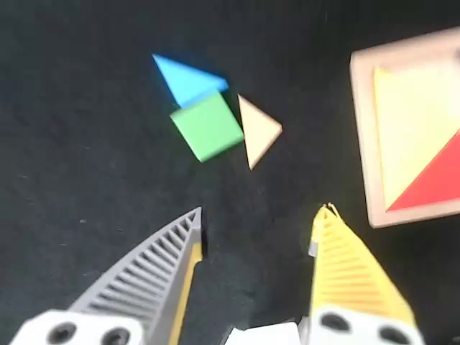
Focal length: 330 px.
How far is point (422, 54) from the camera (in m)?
0.193
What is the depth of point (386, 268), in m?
0.248
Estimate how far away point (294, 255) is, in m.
0.246
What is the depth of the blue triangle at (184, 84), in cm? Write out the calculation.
Real size ≈ 2.4 cm
Edge pixels: (178, 104), (191, 67)
Apparent size = √((191 − 178)² + (104 − 67)²) = 39 px
Distance = focal length × real size ÷ apparent size = 330 × 2.4 ÷ 39 = 20.3 cm
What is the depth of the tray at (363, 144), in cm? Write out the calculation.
Real size ≈ 12.1 cm
Edge pixels: (403, 40), (426, 219)
Apparent size = √((426 − 403)² + (219 − 40)²) = 180 px
Distance = focal length × real size ÷ apparent size = 330 × 12.1 ÷ 180 = 22.2 cm
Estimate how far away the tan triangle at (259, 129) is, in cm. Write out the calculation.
Real size ≈ 2.5 cm
Edge pixels: (243, 132), (281, 126)
Apparent size = √((281 − 243)² + (132 − 126)²) = 38 px
Distance = focal length × real size ÷ apparent size = 330 × 2.5 ÷ 38 = 21.7 cm
